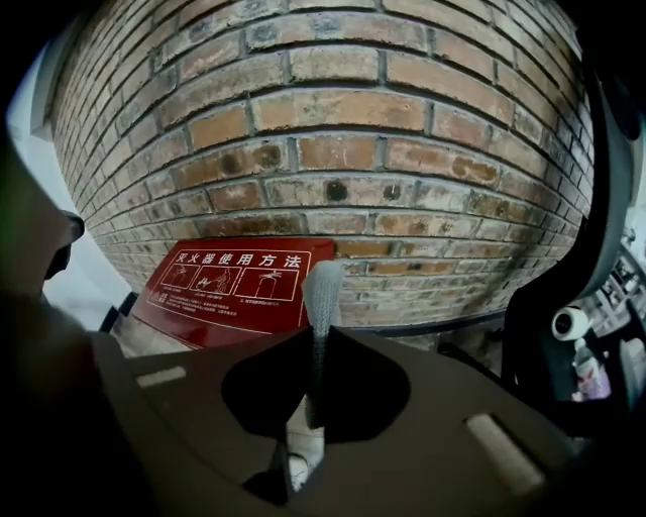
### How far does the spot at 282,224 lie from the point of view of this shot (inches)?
11 inches

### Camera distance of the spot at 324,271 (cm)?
11 centimeters

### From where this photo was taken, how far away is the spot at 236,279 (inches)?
8 inches

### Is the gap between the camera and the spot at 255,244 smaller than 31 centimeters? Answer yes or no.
Yes

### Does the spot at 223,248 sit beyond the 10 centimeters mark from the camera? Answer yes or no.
Yes

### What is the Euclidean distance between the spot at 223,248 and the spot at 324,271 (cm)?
22 centimeters

